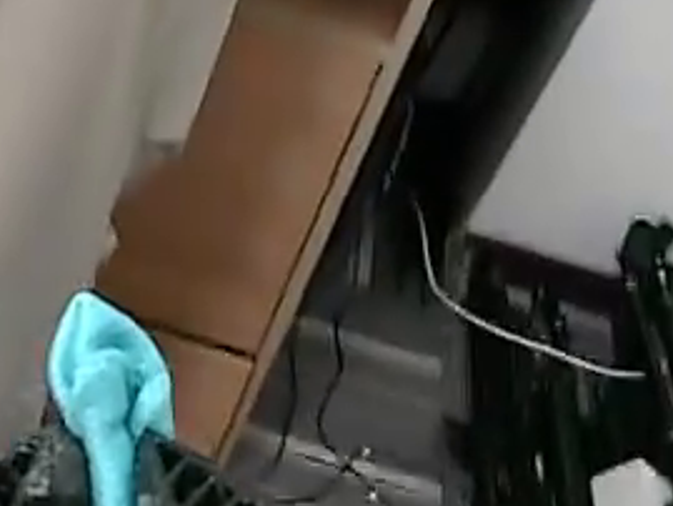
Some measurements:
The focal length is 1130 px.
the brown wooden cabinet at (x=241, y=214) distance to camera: 1005 millimetres
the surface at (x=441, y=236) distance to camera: 1580 millimetres
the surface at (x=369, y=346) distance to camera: 1452 millimetres
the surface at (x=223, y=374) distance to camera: 1110 millimetres
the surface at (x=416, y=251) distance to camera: 1598 millimetres
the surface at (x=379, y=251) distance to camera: 1579 millimetres
